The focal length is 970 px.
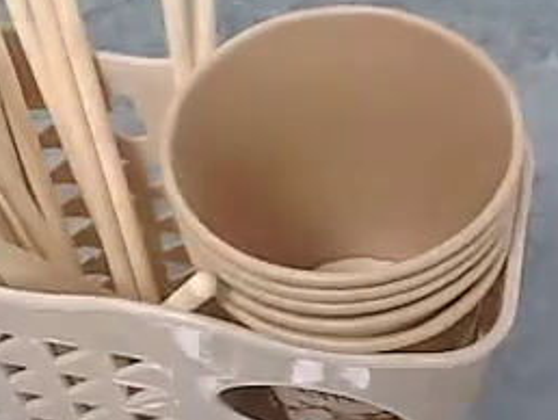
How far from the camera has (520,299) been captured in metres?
0.395

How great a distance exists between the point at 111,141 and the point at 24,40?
0.110 feet

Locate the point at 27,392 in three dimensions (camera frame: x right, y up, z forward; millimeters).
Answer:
(-66, -48, 265)

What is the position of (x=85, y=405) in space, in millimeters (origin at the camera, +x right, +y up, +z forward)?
(-51, -53, 267)

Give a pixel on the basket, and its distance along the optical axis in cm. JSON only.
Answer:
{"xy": [115, 397], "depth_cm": 25.4}

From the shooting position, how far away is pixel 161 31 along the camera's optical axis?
0.495m

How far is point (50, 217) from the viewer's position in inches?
10.28

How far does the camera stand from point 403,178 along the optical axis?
252 millimetres

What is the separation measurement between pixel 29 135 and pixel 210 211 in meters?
0.060

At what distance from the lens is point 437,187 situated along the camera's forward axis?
0.245m

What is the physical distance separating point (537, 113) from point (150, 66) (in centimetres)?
25.4

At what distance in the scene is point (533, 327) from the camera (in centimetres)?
38.6

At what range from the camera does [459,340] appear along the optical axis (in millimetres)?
207

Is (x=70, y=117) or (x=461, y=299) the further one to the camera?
(x=70, y=117)

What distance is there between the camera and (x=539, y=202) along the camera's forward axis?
425mm

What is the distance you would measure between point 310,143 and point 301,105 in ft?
0.043

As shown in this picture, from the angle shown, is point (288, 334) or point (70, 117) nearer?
point (288, 334)

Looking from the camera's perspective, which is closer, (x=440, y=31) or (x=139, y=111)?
(x=440, y=31)
